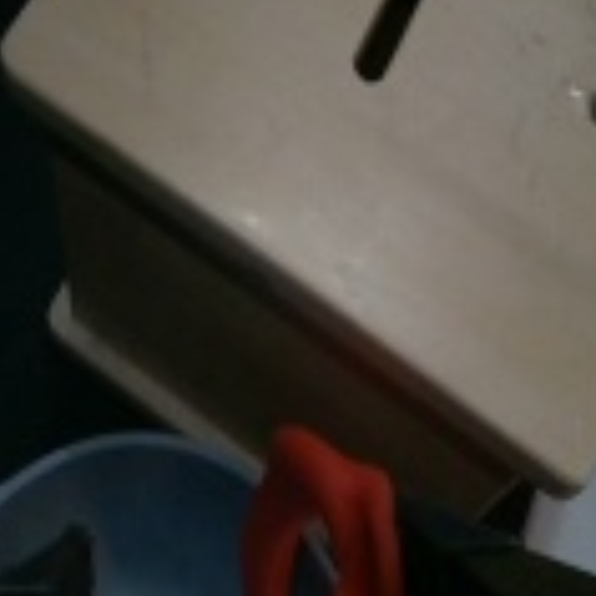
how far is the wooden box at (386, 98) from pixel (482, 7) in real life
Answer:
Approximately 3.6 cm.
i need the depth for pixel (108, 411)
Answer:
Approximately 26.7 cm.
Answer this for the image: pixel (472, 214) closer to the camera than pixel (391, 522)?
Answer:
No.
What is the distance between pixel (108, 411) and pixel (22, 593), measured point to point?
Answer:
Approximately 16.1 cm.
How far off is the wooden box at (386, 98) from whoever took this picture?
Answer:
Approximately 19.6 cm.
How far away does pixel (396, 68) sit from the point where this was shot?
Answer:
Approximately 20.1 cm.
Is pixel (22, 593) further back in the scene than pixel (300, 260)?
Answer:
No.
